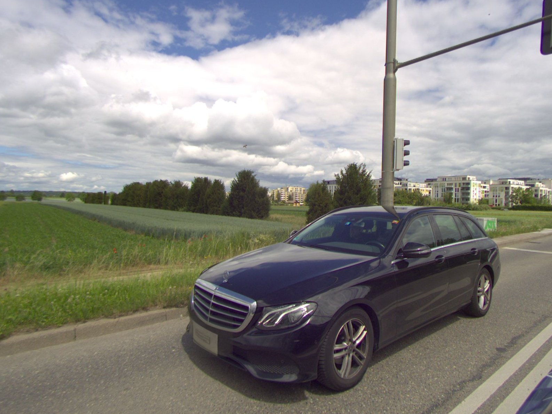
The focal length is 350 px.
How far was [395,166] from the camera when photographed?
996cm

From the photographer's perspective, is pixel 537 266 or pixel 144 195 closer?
pixel 537 266

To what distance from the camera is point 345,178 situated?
26.2 m

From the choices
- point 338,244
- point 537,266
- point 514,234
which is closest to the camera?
point 338,244

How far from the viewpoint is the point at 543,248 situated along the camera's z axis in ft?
38.4

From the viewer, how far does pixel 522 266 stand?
8245 mm

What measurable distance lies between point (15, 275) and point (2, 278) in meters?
0.30

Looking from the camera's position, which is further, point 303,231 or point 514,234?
point 514,234

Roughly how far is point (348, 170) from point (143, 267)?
1773cm

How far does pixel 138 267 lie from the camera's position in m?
11.9

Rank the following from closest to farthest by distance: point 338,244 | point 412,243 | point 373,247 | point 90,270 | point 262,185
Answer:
point 412,243
point 373,247
point 338,244
point 90,270
point 262,185

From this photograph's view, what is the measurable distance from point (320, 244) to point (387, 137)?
6.26m

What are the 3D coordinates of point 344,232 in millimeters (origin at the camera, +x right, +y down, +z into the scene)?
(1034, 363, 5180)

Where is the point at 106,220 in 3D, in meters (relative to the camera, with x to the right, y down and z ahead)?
(-17.64, 1.33, 36.19)

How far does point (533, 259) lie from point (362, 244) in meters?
7.59

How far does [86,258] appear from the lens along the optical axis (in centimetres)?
1127

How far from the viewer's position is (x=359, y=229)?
191 inches

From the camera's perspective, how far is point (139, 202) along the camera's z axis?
243ft

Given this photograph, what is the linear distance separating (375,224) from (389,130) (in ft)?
18.9

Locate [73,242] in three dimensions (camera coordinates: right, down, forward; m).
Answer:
(-9.96, 1.67, 17.19)

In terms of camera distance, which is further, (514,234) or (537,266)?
(514,234)

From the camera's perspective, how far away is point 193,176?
49.9 metres

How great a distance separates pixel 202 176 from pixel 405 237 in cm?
4785
